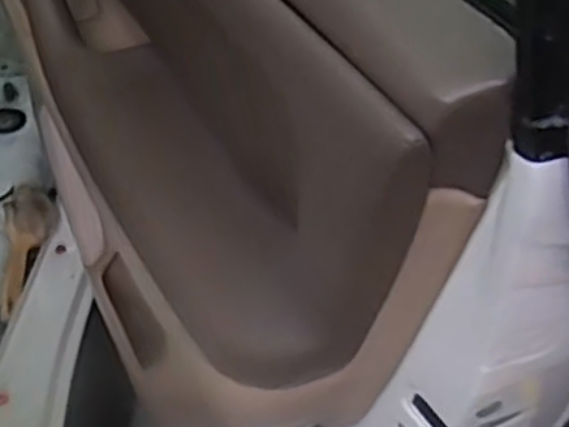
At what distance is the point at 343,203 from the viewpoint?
34.7 cm

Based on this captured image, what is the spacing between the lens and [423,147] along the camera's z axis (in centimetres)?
29.1

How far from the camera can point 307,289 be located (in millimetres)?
405

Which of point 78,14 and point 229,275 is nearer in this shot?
point 229,275

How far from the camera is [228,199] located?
474 mm

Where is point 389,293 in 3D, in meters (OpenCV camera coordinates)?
(0.049, 0.037, 0.381)

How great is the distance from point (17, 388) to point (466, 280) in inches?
31.71

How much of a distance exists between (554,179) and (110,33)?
0.51m

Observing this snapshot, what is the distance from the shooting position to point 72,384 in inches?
41.23

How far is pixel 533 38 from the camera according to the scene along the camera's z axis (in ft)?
0.82

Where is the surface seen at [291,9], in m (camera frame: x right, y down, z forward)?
(0.003, -0.085, 0.345)

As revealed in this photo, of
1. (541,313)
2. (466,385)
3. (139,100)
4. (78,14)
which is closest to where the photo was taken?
(541,313)

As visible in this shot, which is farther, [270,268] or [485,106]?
[270,268]

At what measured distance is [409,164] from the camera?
299 mm

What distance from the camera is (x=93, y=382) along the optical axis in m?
1.06

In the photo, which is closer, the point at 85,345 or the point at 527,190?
the point at 527,190

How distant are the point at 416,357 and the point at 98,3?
1.527 ft

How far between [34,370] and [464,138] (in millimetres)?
870

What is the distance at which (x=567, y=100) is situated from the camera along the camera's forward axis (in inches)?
10.39

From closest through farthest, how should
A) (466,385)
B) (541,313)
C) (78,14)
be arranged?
1. (541,313)
2. (466,385)
3. (78,14)

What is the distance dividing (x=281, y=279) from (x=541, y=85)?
192mm

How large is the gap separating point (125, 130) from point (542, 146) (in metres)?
0.34

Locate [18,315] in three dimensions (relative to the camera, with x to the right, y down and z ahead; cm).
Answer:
(-34.8, 13.4, 108.7)
